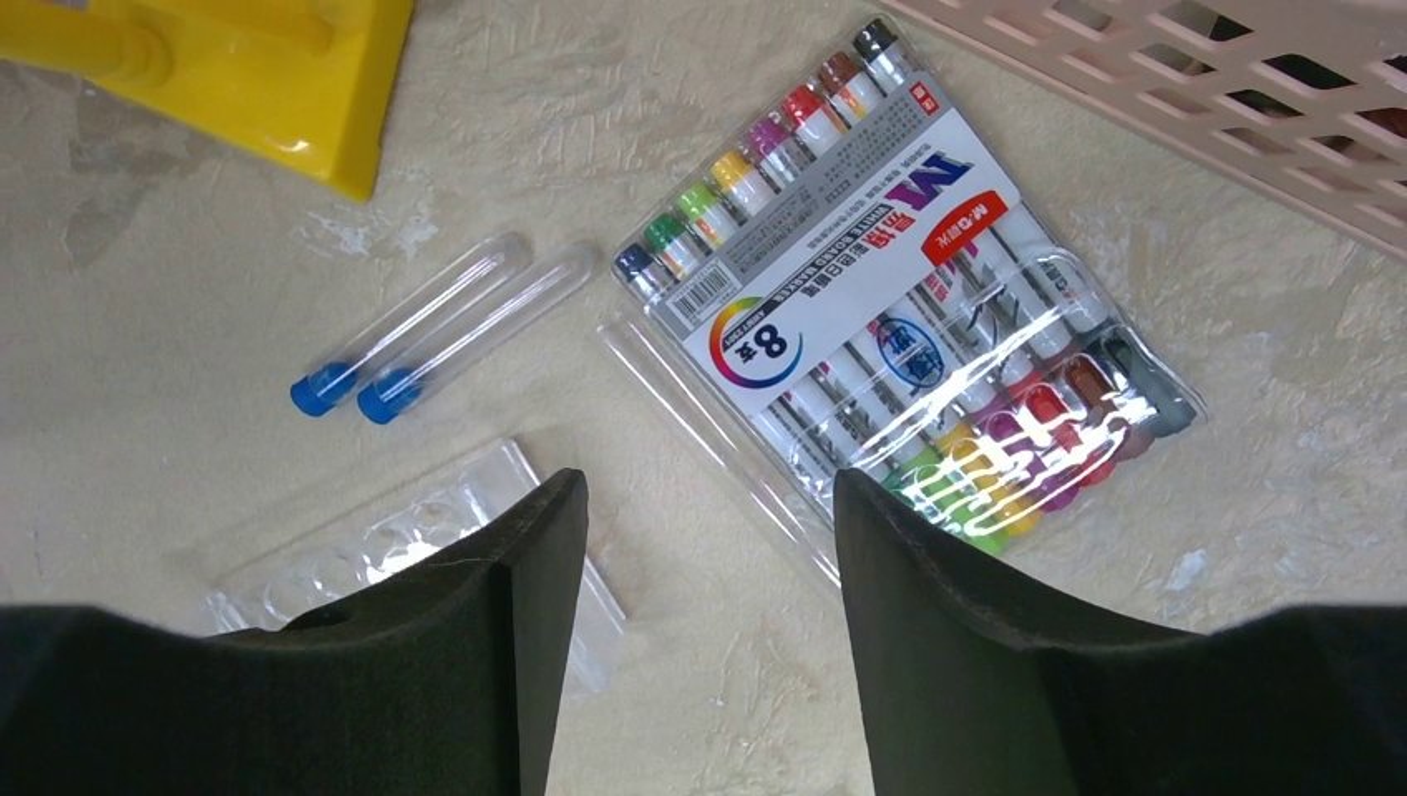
Operator: How wide is the marker pack located at column 876, row 332, so I know how far to open the claw (cm)?
Robot: 14.1 cm
Operator: Compute the depth of the marker pack located at column 876, row 332 in camera coordinates. Report lengths in cm.
Robot: 19.8 cm
